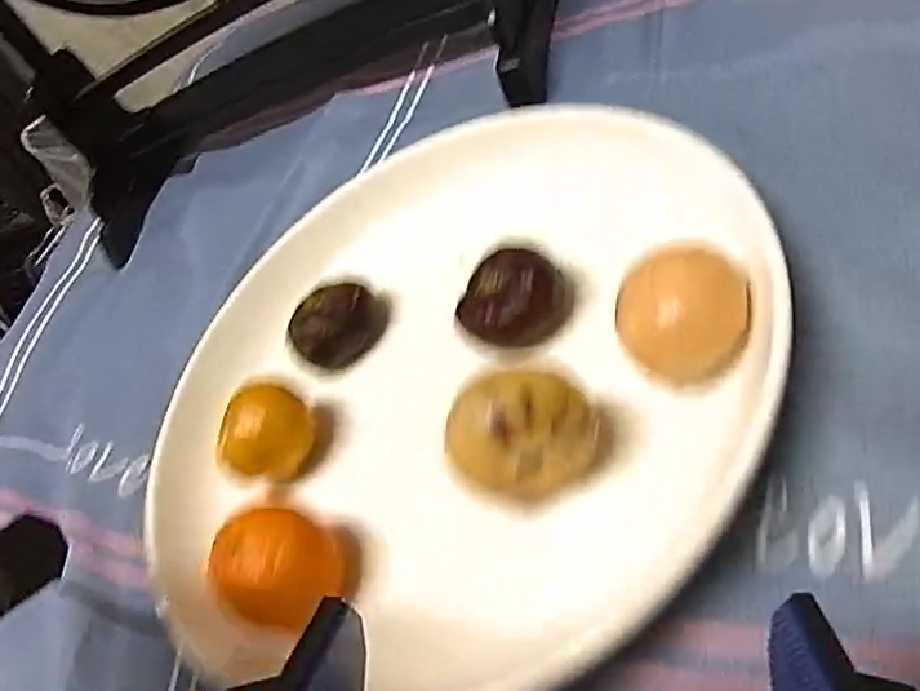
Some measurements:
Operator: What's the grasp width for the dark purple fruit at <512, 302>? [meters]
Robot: Approx. 0.038 m
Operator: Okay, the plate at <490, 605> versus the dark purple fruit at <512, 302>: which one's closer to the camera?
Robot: The plate
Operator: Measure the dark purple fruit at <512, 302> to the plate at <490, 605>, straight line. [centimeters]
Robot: Approx. 10.5 cm
